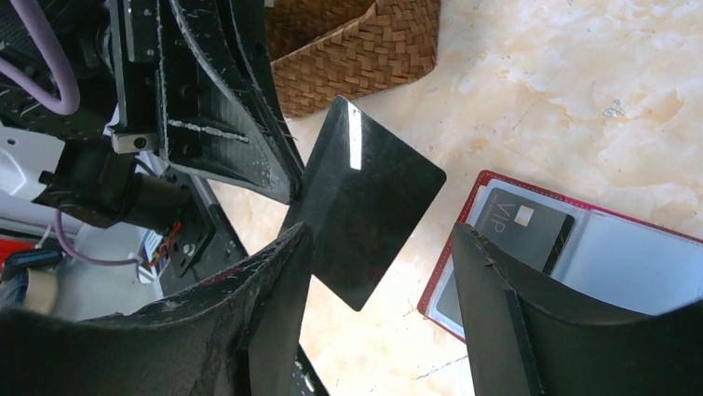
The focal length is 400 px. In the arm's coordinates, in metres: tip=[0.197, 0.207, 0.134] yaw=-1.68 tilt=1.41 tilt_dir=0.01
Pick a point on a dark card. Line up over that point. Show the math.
Dark card: pixel (527, 227)
Spot straight below the gripper: (395, 235)
Offset right in the picture ≈ 0.021 m
Offset up in the picture ≈ 0.032 m
Picture right, in the arm's axes = (cos(yaw), sin(yaw)) = (cos(-1.68), sin(-1.68)) = (-0.109, -0.994)
Picture up, in the arm's axes = (-sin(yaw), cos(yaw)) = (0.994, -0.109)
Move = offset right × picture right + offset up × picture up = 0.021 × (-0.109, -0.994) + 0.032 × (0.994, -0.109) = (0.030, -0.024) m
New position = tip + move = (0.197, 0.207) + (0.030, -0.024) = (0.227, 0.183) m
Distance to move = √(0.030² + (-0.024)²) = 0.038 m
Lined up already (within 0.02 m)? 0.038 ≥ 0.02, so no
